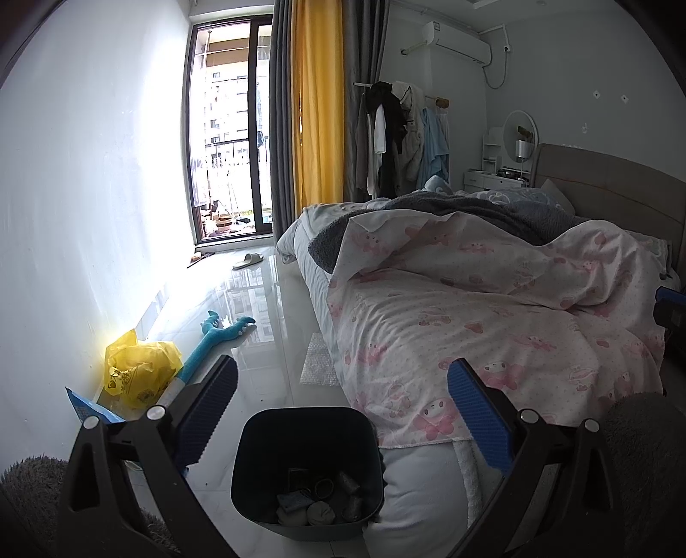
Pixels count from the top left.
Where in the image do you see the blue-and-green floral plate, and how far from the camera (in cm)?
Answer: I can't see the blue-and-green floral plate here.
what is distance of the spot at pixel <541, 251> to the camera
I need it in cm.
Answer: roughly 44.7 centimetres
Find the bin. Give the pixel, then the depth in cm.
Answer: <307, 471>, 50.6 centimetres
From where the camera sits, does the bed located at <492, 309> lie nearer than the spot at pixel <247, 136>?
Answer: yes
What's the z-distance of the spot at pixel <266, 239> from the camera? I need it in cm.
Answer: roughly 221.8 centimetres
